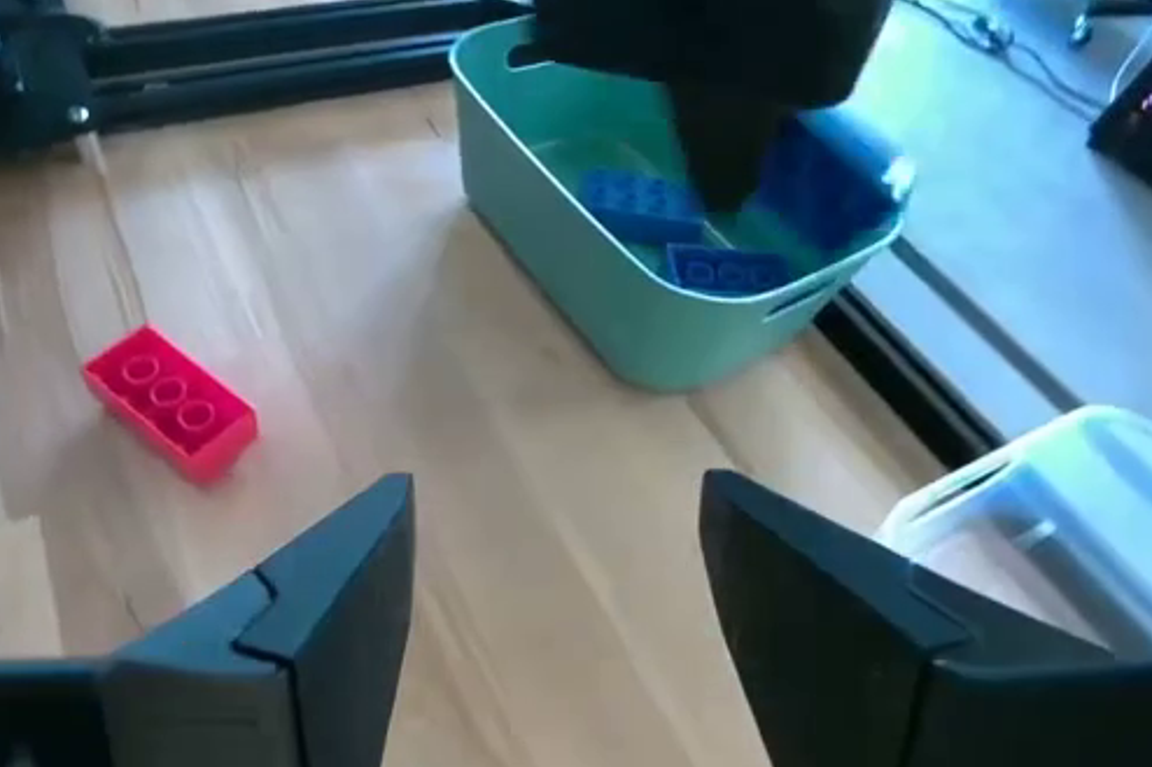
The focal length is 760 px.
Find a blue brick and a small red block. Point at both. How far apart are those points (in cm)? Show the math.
Blue brick: pixel (649, 210), depth ≈ 40.2 cm
Small red block: pixel (157, 390), depth ≈ 29.6 cm
Difference in the image plane ≈ 23.3 cm
Depth difference = 40.2 - 29.6 = 10.6 cm
Total distance = √(difference in the image plane² + depth difference²) = √(23.3² + 10.6²) = 25.6 cm
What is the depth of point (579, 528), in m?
0.306
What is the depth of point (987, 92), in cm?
232.5
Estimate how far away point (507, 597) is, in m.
0.284
